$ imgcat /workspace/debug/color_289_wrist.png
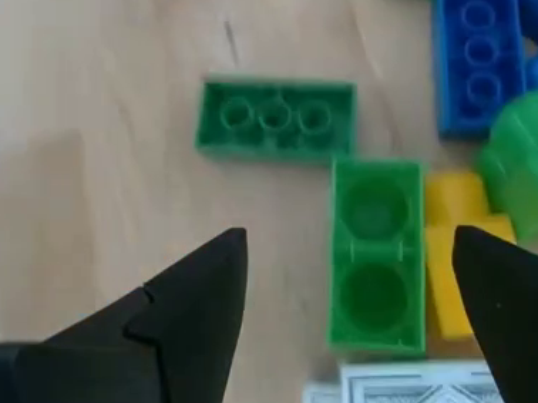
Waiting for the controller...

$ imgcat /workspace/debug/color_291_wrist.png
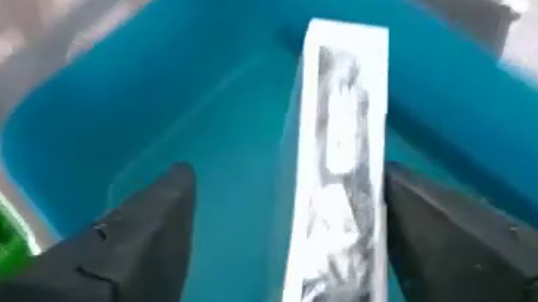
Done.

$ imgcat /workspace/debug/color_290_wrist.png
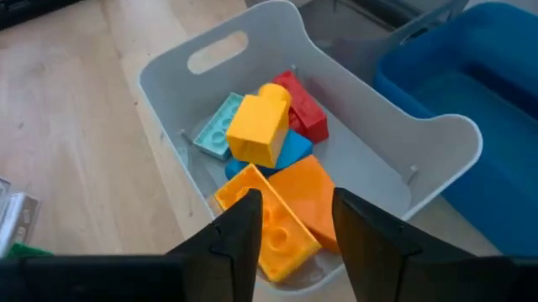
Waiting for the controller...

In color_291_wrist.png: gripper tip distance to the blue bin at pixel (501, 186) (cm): 10
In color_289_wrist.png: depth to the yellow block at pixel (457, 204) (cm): 16
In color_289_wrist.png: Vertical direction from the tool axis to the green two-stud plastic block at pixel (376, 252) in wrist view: down
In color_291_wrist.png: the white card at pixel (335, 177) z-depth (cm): 10
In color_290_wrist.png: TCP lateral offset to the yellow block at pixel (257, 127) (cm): left 2
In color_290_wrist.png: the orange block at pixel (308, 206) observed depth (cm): 18
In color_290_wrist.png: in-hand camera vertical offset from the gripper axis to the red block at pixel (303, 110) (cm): up 1
